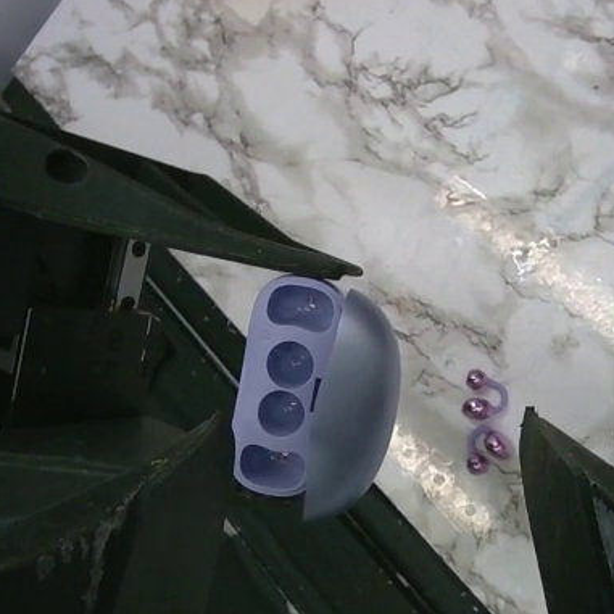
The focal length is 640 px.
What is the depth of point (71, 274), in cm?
21.2
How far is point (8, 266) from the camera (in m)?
0.18
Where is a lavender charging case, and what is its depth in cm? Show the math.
Location: (319, 384)
Opposite edges: (301, 494), (337, 291)
Span in pixels = √((337 − 301)² + (494 − 291)²) = 206 px
Physical span ≈ 5.7 cm
Distance from the camera = focal length × physical span / span in pixels = 640 × 5.7 / 206 = 17.7 cm
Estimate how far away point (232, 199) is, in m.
0.21
